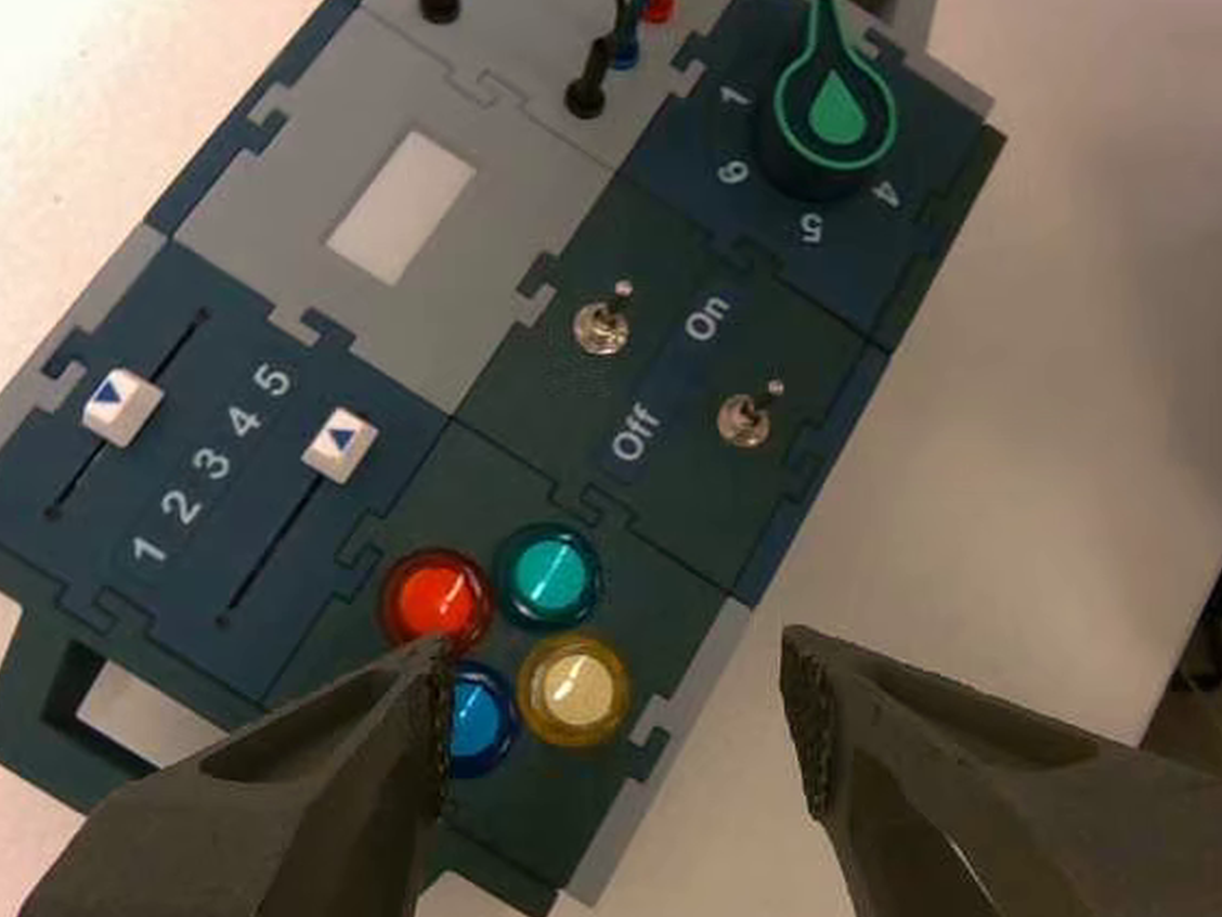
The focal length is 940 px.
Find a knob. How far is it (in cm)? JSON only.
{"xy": [830, 115], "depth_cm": 29.4}
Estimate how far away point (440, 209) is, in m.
0.29
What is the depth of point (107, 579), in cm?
25.4
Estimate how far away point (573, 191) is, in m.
0.30
